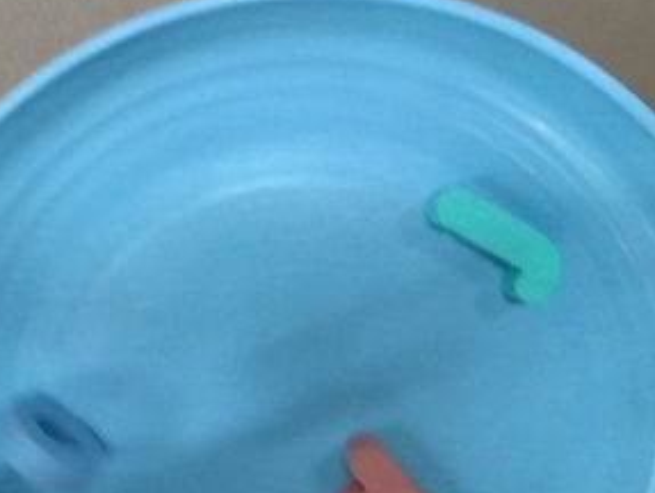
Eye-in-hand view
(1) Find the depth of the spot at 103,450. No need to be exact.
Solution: Judging by eye, the spot at 103,450 is 20cm from the camera.
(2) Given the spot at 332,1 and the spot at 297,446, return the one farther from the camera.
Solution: Of the spot at 332,1 and the spot at 297,446, the one with the larger depth is the spot at 297,446.
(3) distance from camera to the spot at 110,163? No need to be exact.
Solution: The spot at 110,163 sits 19cm from the camera.
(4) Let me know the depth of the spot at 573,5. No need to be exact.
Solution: Looking through the camera, the spot at 573,5 is about 21cm away.
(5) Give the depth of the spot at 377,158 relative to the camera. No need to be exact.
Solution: The spot at 377,158 lies at roughly 20cm from the camera.
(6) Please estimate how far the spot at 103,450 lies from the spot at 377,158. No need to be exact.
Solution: distance from the spot at 103,450 to the spot at 377,158 is roughly 9cm
